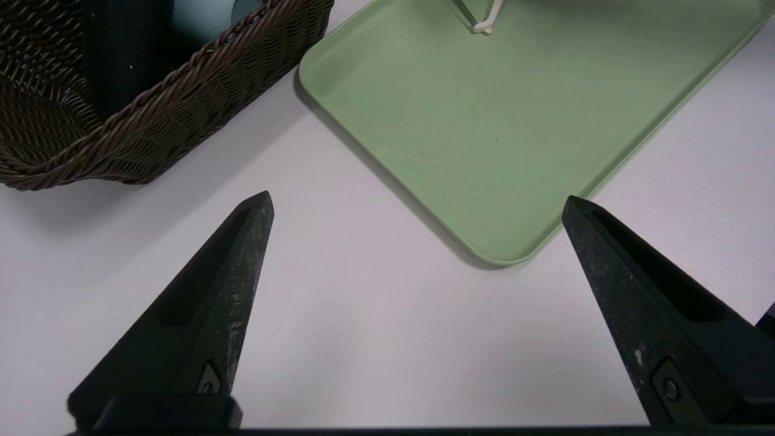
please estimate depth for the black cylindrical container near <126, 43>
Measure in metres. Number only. 0.276
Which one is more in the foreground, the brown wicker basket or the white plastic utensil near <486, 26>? brown wicker basket
